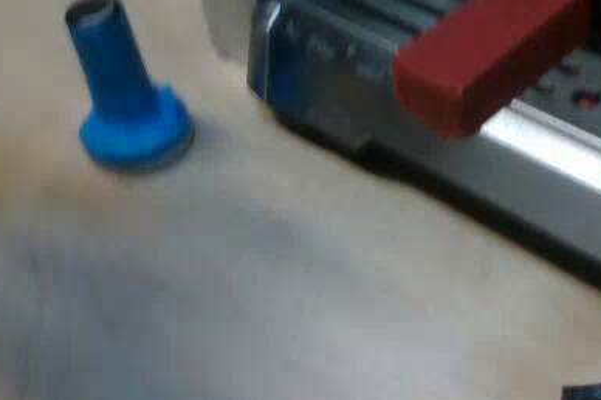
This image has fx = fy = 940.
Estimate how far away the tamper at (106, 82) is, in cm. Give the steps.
Physical size ~ 7.4 cm
Edge pixels: (65, 14), (158, 166)
Apparent size = sqrt((158 - 65)**2 + (166 - 14)**2) = 178 px
Distance from the camera = focal length * physical size / apparent size = 940 * 7.4 / 178 = 39.1 cm
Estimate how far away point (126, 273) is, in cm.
38.9
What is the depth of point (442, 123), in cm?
20.5
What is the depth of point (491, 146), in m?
0.346
